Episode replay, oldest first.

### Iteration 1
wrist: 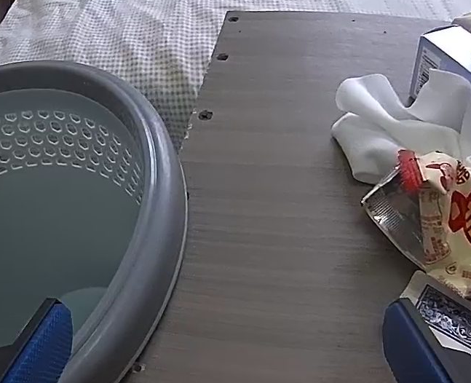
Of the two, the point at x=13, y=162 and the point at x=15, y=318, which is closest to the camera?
The point at x=13, y=162
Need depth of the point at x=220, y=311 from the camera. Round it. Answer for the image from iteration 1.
18 cm

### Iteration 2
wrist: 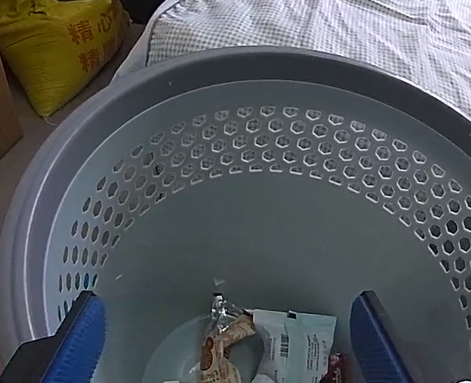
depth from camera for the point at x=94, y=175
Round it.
21 cm
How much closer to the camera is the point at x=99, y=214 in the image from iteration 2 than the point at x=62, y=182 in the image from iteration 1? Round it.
12 cm
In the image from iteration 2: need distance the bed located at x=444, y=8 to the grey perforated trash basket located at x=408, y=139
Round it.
47 cm
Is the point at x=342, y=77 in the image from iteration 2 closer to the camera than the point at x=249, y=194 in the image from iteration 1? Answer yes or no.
No
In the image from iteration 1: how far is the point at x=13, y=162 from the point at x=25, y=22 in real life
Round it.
35 cm
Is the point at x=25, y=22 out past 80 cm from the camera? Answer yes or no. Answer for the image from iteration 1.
No
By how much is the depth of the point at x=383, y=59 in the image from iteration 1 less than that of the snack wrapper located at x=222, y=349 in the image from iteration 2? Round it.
9 cm
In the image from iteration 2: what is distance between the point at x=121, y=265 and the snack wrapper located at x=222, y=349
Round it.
14 cm
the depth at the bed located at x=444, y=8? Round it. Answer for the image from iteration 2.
60 cm
